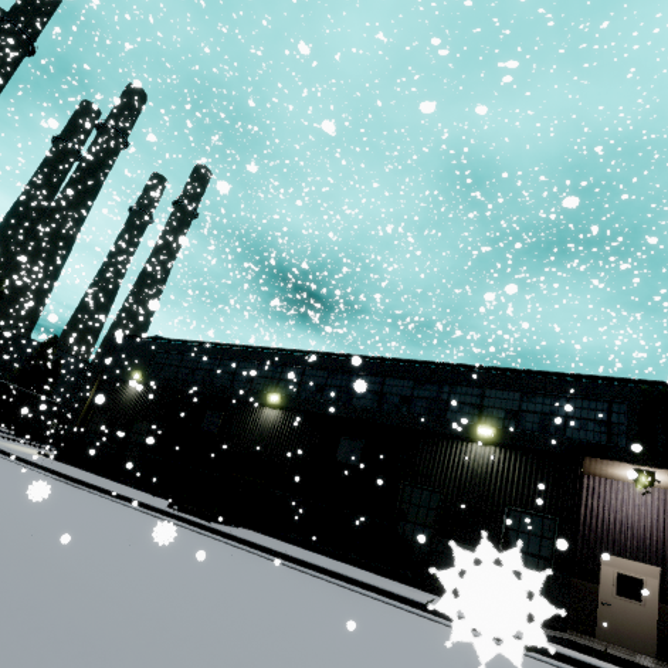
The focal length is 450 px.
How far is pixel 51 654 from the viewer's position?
2.96m

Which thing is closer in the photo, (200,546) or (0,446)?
(200,546)

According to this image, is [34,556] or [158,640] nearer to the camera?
[158,640]

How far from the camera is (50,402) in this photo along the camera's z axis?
163ft

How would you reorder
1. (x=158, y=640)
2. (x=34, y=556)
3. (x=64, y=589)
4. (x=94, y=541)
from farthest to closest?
(x=94, y=541) → (x=34, y=556) → (x=64, y=589) → (x=158, y=640)

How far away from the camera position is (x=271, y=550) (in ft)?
41.4

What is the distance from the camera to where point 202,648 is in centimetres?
394

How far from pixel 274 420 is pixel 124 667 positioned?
54.5ft

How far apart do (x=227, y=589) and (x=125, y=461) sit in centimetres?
1814

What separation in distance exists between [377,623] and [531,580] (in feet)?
28.5

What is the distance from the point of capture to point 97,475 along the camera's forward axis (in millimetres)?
22305

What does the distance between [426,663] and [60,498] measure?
33.0 feet

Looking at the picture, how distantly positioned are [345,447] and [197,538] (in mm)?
7005

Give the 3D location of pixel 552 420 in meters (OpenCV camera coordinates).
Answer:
(7.24, 2.97, 15.18)

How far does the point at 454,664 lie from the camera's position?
6501 mm

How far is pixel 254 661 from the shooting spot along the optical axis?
401 cm

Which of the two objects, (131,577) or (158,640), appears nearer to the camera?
(158,640)

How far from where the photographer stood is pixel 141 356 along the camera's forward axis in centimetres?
2543

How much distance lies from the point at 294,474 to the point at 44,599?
1446 centimetres

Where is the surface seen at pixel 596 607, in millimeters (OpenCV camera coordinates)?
(8095, 8536, 13790)

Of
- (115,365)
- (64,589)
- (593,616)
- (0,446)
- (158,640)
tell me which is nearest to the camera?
(158,640)

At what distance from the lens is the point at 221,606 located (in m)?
5.65

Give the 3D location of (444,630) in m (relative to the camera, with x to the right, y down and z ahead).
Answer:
(2.36, 6.40, 9.42)
